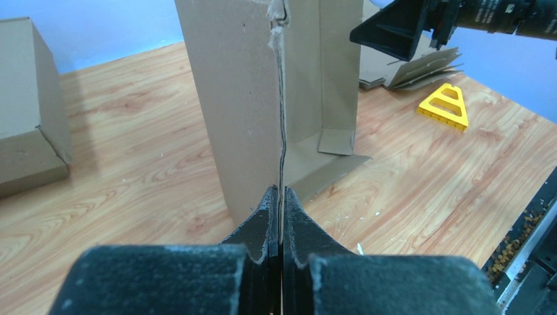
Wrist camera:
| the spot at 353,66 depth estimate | 42 centimetres. |
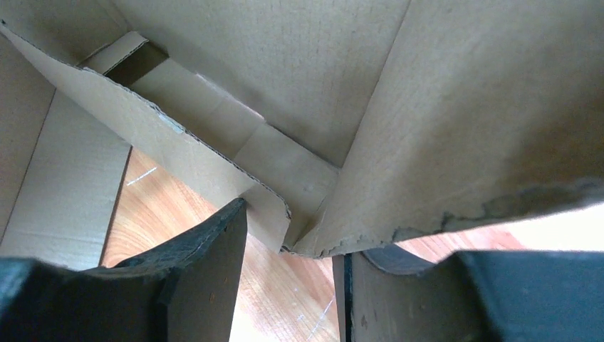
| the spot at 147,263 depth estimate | 7 centimetres. |
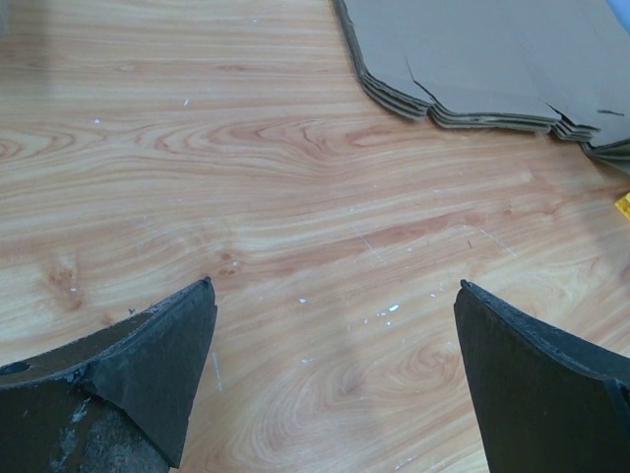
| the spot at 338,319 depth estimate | 29 centimetres. |
